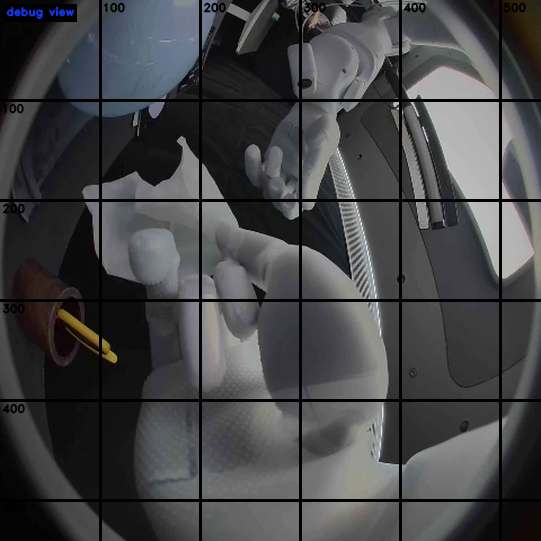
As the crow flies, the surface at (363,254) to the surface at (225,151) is 145.6 centimeters.
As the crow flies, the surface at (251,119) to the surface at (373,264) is 159.4 centimeters.
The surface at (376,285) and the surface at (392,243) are 37.1 centimeters apart.
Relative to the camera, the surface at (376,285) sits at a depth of 122.7 centimeters.
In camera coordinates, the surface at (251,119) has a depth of 108.9 centimeters.
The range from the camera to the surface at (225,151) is 81.8 centimeters.
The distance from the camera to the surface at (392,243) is 113.5 centimeters.
